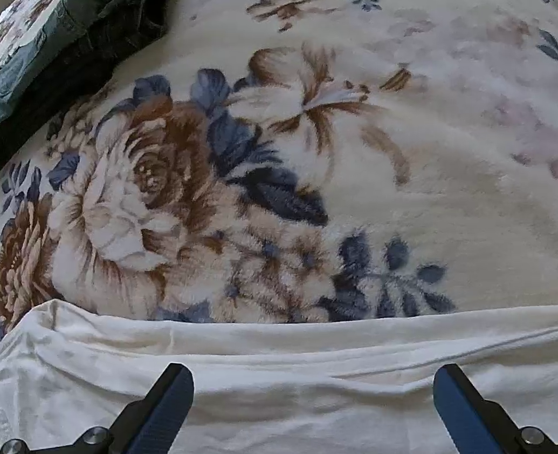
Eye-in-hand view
(1) What depth does the camera see pixel [337, 384] at? No need to be exact.
Solution: About 153 mm.
(2) i need the depth for pixel [307, 282]
No need to be exact.
Solution: Its depth is about 182 mm.
(3) Let me know the depth of pixel [353, 180]. No need to be exact.
Solution: The camera is 189 mm from pixel [353, 180].
(4) Judge whether pixel [492, 132] lies more than 100 mm away from the camera. Reply YES or NO.
Solution: YES
(5) Pixel [314, 197] nearer to the lens than pixel [34, 290]? Reply YES or NO.
Solution: YES
(6) What distance separates pixel [178, 100] from the camera? No need to be exact.
Solution: Estimated at 253 mm.
